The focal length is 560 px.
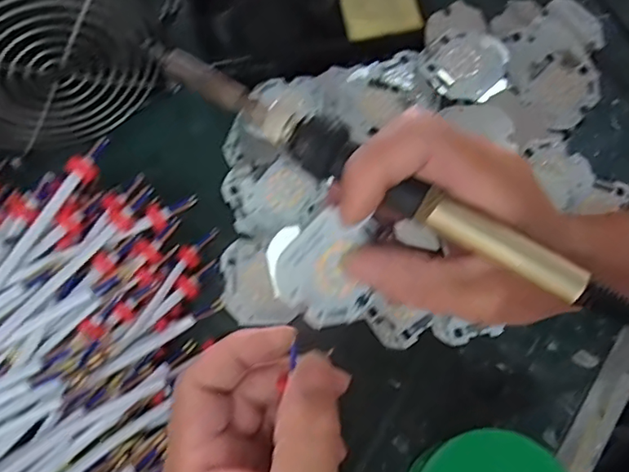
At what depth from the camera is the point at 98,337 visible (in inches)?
11.27

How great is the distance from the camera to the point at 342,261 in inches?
8.52

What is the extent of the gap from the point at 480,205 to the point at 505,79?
190 mm

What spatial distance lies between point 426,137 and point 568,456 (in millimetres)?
209

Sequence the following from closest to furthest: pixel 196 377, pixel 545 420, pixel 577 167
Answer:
pixel 196 377 < pixel 545 420 < pixel 577 167

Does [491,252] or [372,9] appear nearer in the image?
[491,252]

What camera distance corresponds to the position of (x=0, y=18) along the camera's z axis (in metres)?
0.28

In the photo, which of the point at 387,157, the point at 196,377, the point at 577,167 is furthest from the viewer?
the point at 577,167

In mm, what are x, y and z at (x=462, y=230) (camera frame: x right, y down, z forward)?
(53, -2, 196)

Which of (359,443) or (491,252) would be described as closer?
(491,252)

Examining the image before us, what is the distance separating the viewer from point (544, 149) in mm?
342

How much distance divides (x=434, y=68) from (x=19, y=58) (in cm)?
22.9

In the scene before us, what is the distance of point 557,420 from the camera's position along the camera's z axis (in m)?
0.29

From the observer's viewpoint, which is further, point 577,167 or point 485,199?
point 577,167

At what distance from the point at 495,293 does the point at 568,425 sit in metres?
0.14

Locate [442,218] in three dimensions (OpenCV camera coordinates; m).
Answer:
(0.046, -0.006, 0.196)

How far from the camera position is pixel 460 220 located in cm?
19.5

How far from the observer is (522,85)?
353 millimetres

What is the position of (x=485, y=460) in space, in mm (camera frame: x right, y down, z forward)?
(71, 94, 225)

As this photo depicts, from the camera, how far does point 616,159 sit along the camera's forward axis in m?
0.35

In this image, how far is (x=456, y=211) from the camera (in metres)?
0.20

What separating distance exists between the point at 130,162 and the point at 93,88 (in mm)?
56

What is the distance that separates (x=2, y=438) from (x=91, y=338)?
55 millimetres
